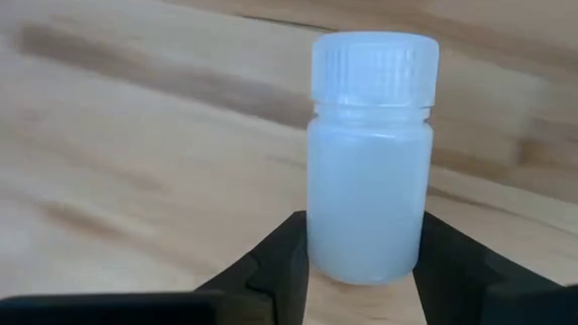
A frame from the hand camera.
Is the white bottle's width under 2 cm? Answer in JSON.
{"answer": false}

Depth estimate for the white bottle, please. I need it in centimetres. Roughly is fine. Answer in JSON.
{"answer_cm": 8}

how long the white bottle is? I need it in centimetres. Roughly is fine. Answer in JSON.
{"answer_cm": 6}

